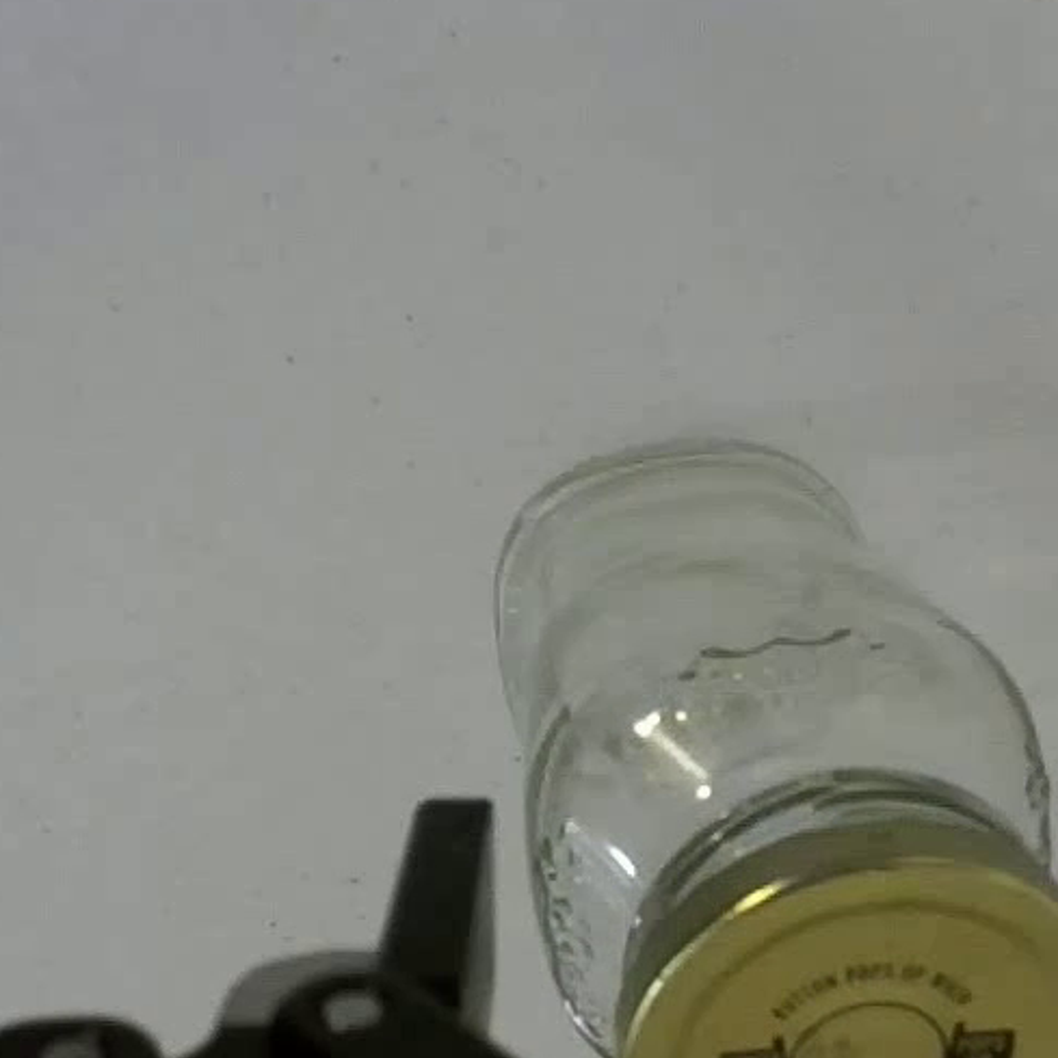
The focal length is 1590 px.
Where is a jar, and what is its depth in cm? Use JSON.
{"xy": [821, 944], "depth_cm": 19.8}
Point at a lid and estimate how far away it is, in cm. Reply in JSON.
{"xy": [868, 1020], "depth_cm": 20.4}
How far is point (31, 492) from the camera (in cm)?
34.0
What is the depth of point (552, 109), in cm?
32.4
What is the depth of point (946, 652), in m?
0.237
